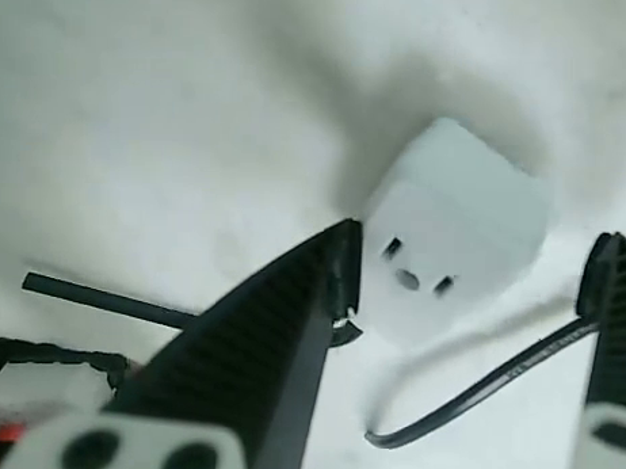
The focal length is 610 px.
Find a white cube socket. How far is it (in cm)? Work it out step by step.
Position in the image: (457, 217)
Edges: (371, 199), (504, 289)
Size in the image = sqrt((504 - 371)**2 + (289 - 199)**2) = 161 px
True size ~ 3.1 cm
Distance from the camera = focal length * true size / size in the image = 610 * 3.1 / 161 = 11.7 cm
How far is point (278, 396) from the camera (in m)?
0.086
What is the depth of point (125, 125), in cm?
14.5
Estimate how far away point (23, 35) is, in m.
0.134
